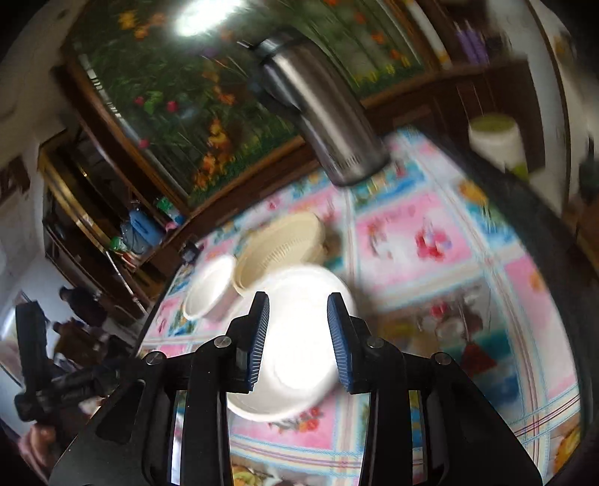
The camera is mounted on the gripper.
Which is the closer of the two, the spot at pixel <307, 254> or the spot at pixel <249, 245>?
The spot at pixel <307, 254>.
Which is the closer of the two, the spot at pixel <146, 86> or the spot at pixel <305, 338>?
The spot at pixel <305, 338>.
Which is the closer of the two, the spot at pixel <429, 205> or the spot at pixel <302, 232>?
The spot at pixel <429, 205>.
Quick one: depth of the spot at pixel <422, 111>?
90.4 centimeters.
